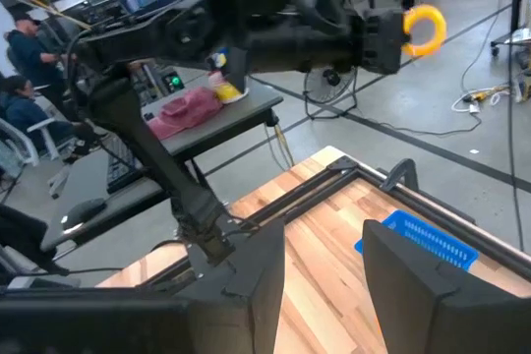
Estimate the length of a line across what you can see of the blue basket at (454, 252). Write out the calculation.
Actual size ≈ 15.0 cm
Edges: (389, 215), (472, 261)
Size in the image = √((472 - 389)² + (261 - 215)²) = 95 px
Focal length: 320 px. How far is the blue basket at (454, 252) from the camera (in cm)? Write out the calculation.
Depth = focal length × actual size / size in the image = 320 × 15.0 / 95 = 50.5 cm
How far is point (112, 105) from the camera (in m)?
0.484
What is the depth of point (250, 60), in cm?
30.6
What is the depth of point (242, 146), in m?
3.052
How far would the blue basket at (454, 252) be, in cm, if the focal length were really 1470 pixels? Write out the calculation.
Depth = focal length × actual size / size in the image = 1470 × 15.0 / 95 = 232.1 cm
